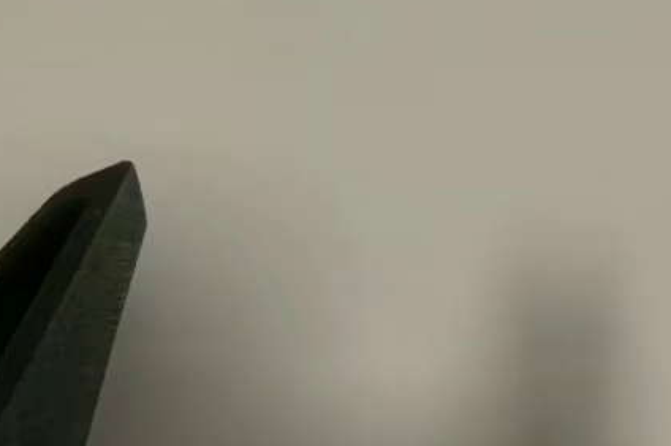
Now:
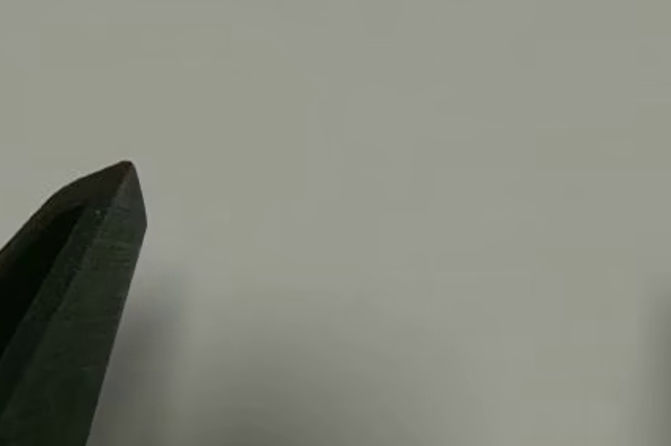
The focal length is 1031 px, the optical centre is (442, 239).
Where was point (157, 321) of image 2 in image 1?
[141, 352]
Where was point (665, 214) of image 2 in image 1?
[592, 292]
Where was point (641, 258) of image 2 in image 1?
[567, 332]
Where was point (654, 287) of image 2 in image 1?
[574, 359]
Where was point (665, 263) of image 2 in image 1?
[586, 338]
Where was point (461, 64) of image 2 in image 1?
[429, 127]
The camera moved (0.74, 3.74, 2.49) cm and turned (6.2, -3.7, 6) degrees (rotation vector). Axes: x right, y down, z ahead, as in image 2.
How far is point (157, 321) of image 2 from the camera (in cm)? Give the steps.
Match in image 1: (141, 352)
Lens distortion: small
With the camera's turn undone = (141, 352) rotated by (-6.2, 3.7, -6) degrees = (226, 491)
Shift in y = 491 − 321 = 170 px
Pixels from centre = 491 − 239 = 252 px
Depth = (focal length × move down − pixels from centre × move ahead) ÷ shift = (1031 × 3.74 − 252 × 2.49) ÷ 170 = (3855.94 − 627.48) ÷ 170 = 3228.46 ÷ 170 = 19.0 cm
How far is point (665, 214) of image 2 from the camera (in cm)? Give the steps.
Match in image 1: (592, 292)
Lens distortion: small
With the camera's turn undone = (592, 292) rotated by (-6.2, 3.7, -6) degrees = (673, 386)
Shift in y = 386 − 214 = 172 px
Pixels from centre = 386 − 239 = 147 px
Depth = (focal length × move down − pixels from centre × move ahead) ÷ shift = (1031 × 3.74 − 147 × 2.49) ÷ 172 = (3855.94 − 366.03) ÷ 172 = 3489.91 ÷ 172 = 20.3 cm
